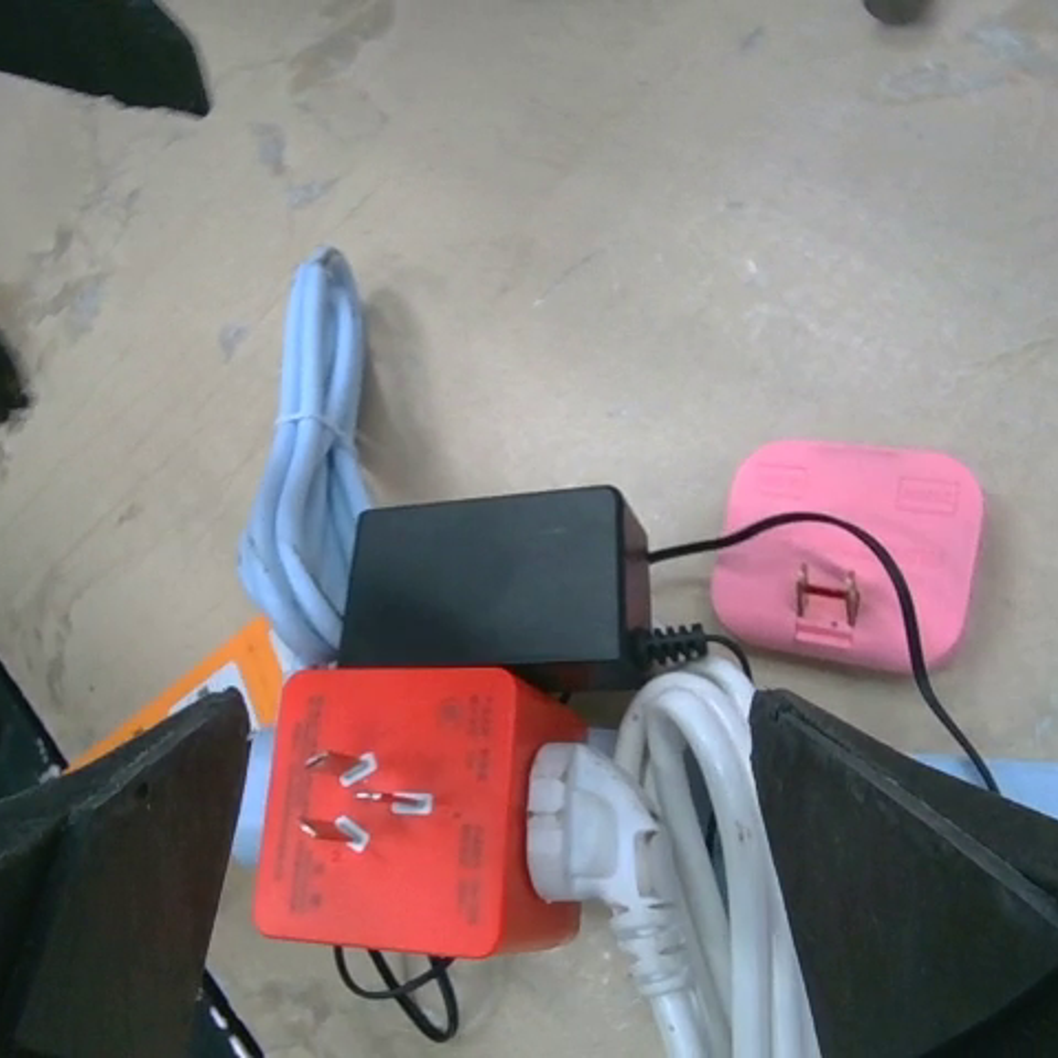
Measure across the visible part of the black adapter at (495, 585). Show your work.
Physical span ≈ 4.2 cm
Endpoints: (495, 497), (495, 666)
Span in the image = 666 - 497 = 169 px
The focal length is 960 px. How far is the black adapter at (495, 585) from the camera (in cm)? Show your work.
Depth = focal length * physical span / span in the image = 960 * 4.2 / 169 = 23.9 cm
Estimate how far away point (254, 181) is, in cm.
42.7
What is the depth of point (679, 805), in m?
0.206
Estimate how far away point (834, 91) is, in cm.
30.1
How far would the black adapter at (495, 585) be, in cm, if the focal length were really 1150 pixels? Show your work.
Depth = focal length * physical span / span in the image = 1150 * 4.2 / 169 = 28.6 cm
